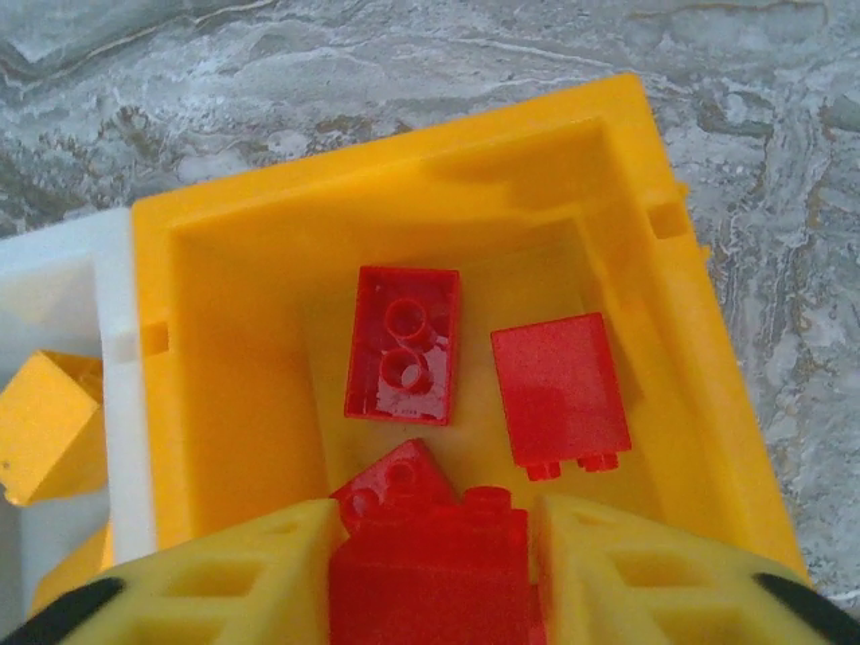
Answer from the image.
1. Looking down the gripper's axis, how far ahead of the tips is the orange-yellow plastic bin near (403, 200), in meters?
0.06 m.
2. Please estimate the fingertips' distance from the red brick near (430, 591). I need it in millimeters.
16 mm.
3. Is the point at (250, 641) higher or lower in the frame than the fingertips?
Lower.
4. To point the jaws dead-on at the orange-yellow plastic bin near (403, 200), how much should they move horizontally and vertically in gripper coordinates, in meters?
Left 0.01 m, up 0.04 m.
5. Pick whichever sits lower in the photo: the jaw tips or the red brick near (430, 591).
The red brick near (430, 591).
